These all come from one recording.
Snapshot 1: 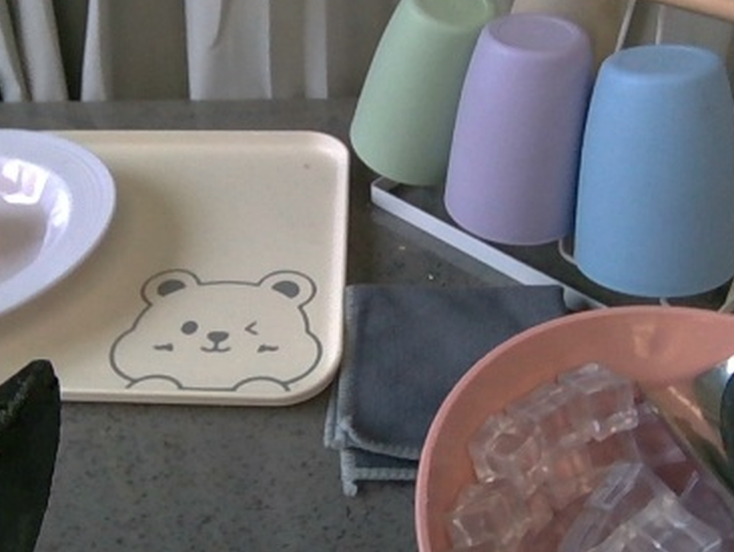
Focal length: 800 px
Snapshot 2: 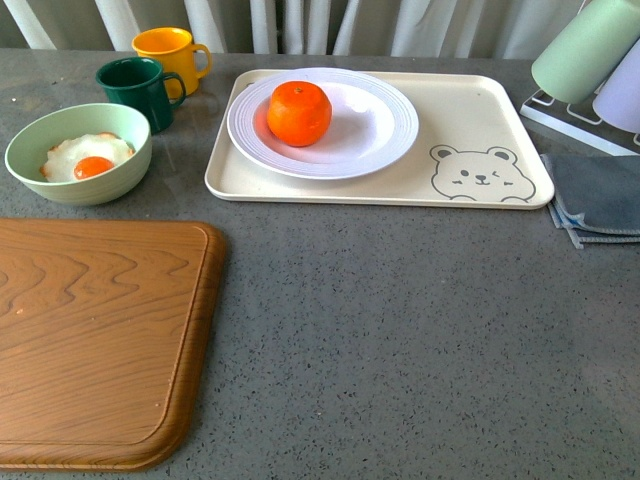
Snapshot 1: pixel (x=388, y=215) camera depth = 542 millimetres.
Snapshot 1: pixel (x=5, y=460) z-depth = 84 millimetres.
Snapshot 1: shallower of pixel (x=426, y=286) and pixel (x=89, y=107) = Pixel (x=426, y=286).
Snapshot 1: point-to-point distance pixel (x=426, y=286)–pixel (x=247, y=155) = 197 millimetres.
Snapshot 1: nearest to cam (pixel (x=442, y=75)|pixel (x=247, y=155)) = Pixel (x=442, y=75).
